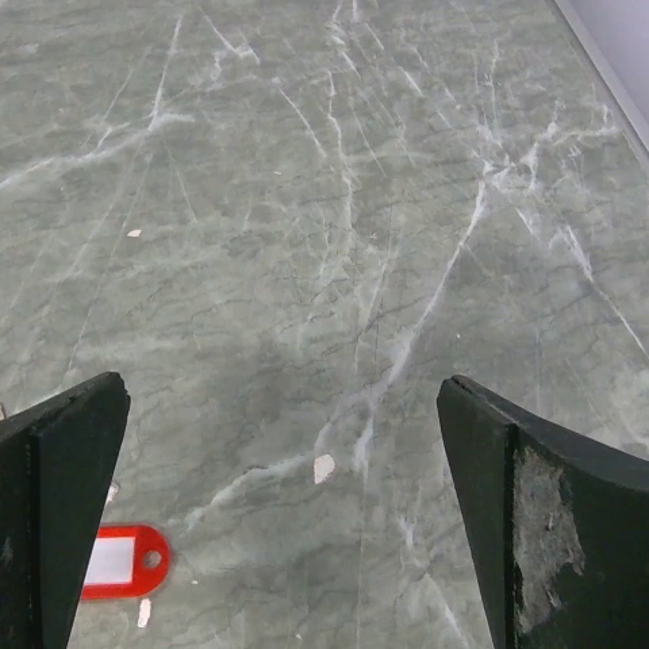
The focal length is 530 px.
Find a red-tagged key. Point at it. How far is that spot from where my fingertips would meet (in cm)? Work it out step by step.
Where the fingertips would meet: at (291, 380), depth ≈ 14.9 cm
Red-tagged key: at (131, 557), depth ≈ 17.4 cm
Ahead = object depth - fingertip depth = 17.4 - 14.9 = 2.5 cm
Right of the fingertips ≈ -5.3 cm
Down from the fingertips ≈ 6.1 cm
Straight-line distance = √(ahead² + right² + down²) = √(2.5² + (-5.3)² + 6.1²) = 8.5 cm
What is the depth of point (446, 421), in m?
0.139
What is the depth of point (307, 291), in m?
0.232
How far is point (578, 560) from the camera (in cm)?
7.4
